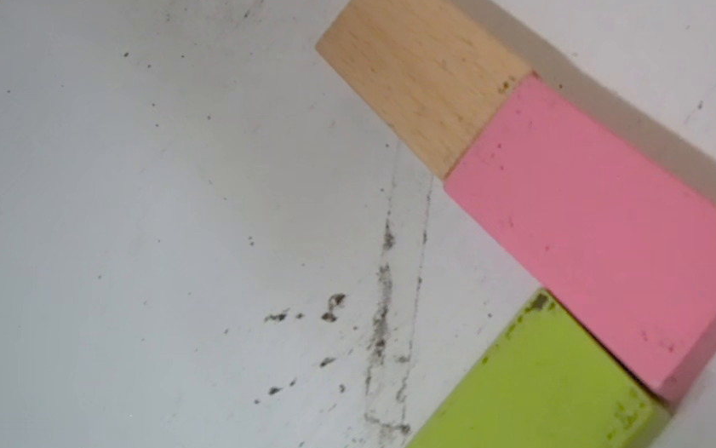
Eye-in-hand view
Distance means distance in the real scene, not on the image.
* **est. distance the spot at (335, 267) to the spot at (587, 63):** 75 millimeters
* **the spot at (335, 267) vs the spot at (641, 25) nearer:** the spot at (641, 25)
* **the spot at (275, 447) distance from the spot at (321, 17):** 114 millimeters
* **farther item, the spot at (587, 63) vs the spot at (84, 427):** the spot at (84, 427)
